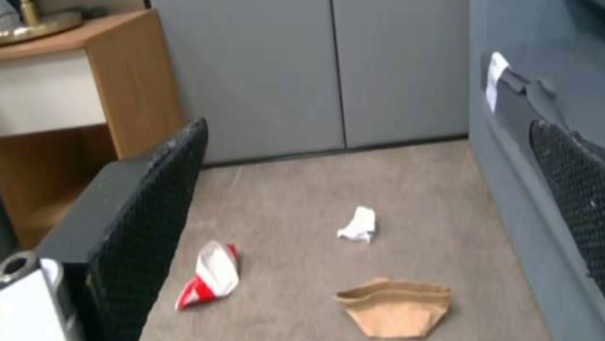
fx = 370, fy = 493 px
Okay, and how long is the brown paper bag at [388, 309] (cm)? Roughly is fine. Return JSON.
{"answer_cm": 20}
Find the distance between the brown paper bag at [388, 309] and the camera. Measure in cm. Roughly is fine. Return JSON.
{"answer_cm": 72}
